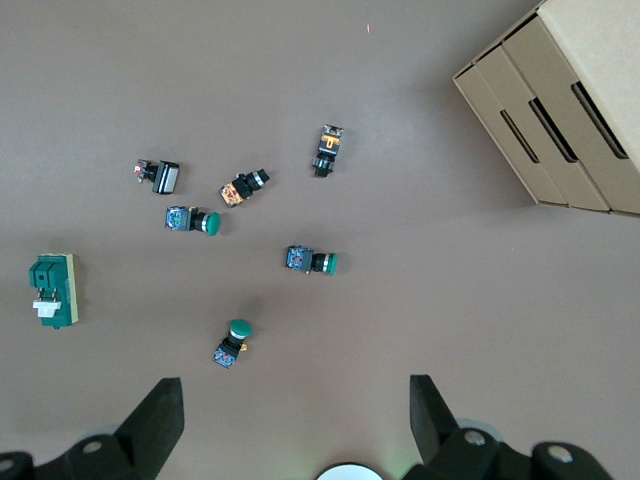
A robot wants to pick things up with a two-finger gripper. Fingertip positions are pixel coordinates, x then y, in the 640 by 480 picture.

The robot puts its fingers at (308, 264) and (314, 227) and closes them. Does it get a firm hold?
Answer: No

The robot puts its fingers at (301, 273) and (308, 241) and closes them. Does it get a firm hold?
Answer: Yes

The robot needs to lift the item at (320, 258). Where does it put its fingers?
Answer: [[308, 275], [315, 242]]

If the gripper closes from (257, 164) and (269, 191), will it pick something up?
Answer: Yes

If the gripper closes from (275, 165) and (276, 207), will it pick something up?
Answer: No

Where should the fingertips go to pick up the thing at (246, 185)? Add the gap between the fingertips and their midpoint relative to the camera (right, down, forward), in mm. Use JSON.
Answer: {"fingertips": [[236, 171], [257, 199]], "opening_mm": 55, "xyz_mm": [-119, -89, 612]}

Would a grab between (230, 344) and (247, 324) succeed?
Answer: No

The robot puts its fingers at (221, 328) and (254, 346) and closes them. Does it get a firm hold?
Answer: Yes

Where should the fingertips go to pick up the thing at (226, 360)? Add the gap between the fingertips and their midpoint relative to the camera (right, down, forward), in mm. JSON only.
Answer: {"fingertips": [[220, 332], [250, 349]], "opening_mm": 57, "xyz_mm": [-148, 169, 657]}

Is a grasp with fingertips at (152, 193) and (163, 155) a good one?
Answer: Yes

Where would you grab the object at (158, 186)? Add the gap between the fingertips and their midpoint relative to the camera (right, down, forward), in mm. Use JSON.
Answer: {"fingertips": [[157, 198], [169, 153]], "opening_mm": 75, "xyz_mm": [-251, -104, 611]}

